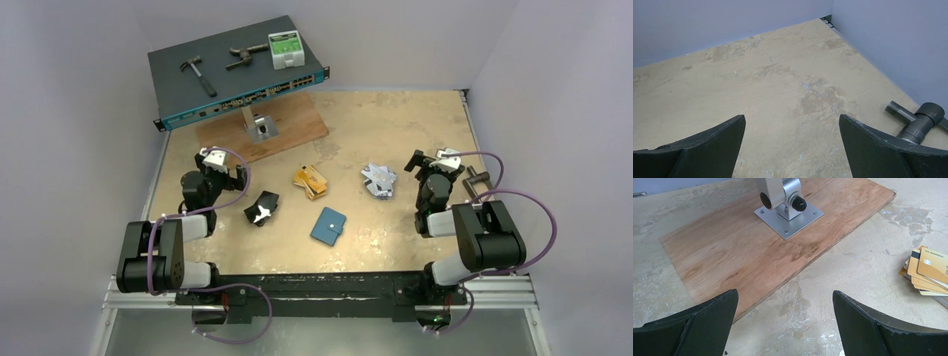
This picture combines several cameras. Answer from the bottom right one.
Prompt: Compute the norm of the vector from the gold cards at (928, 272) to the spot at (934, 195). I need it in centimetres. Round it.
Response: 25

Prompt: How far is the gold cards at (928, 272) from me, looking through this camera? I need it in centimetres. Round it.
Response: 23

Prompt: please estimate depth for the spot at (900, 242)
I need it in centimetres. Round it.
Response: 29

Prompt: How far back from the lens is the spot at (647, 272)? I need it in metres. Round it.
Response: 0.27

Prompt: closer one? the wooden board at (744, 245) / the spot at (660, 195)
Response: wooden board at (744, 245)

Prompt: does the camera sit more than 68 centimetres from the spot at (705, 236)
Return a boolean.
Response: false

